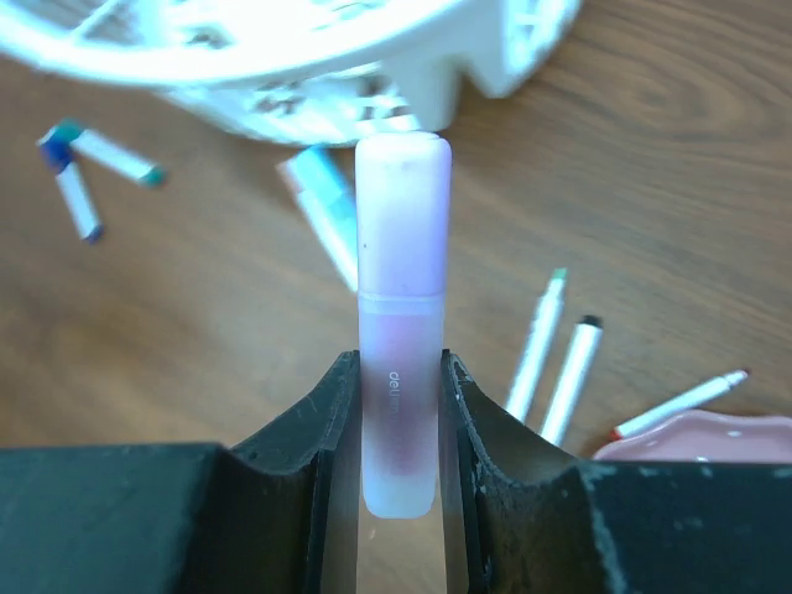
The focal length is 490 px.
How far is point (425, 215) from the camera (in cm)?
11.9
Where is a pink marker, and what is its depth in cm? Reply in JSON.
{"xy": [402, 170], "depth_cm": 11.5}
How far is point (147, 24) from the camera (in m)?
0.385
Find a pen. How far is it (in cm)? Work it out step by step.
Location: (722, 384)
Edge pixels: (610, 436), (748, 372)
Apparent size = sqrt((748 - 610)**2 + (436 - 372)**2) = 152 px
Physical size ~ 8.8 cm
Depth = focal length * physical size / apparent size = 490 * 8.8 / 152 = 28.4 cm
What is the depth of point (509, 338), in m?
0.323
